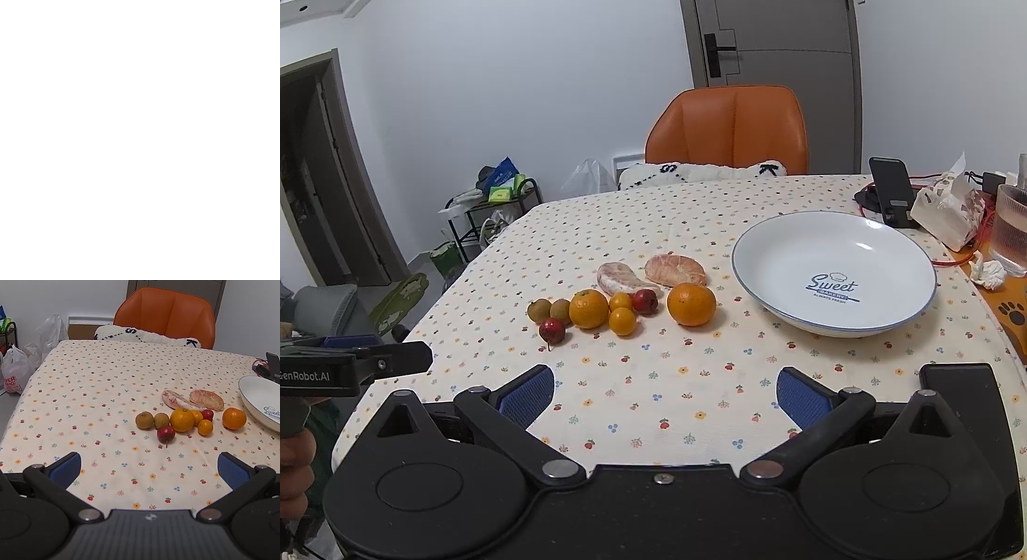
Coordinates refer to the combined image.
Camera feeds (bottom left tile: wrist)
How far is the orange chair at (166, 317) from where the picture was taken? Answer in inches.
Looks like 36.8 inches.
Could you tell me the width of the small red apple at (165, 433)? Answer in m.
Somewhere near 0.026 meters.
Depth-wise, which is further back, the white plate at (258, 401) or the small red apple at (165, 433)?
The white plate is the more distant one.
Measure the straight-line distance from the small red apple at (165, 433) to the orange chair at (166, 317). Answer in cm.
My estimate is 79.2 centimeters.
